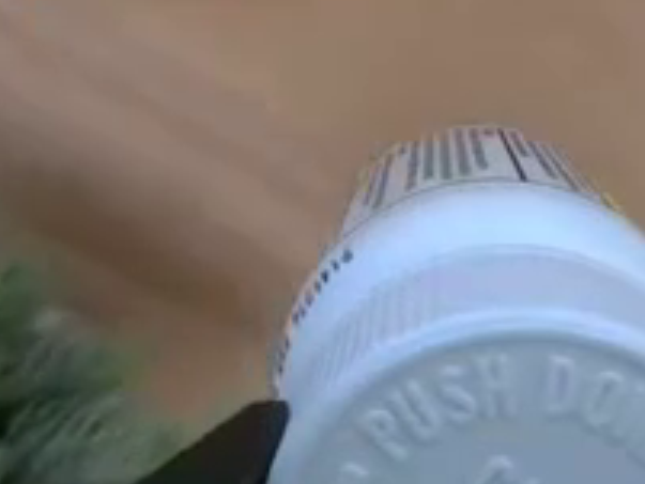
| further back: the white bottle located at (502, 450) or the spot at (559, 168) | spot at (559, 168) |
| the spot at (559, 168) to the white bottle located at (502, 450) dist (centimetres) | 4.7 |
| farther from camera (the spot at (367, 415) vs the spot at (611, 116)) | spot at (611, 116) |
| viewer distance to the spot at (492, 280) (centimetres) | 8.7 |
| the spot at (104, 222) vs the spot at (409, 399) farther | spot at (104, 222) |
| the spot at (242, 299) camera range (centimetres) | 33.7 |
